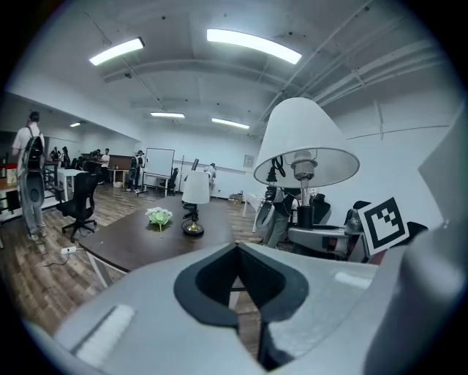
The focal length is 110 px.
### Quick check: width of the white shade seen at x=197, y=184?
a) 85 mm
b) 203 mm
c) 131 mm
c) 131 mm

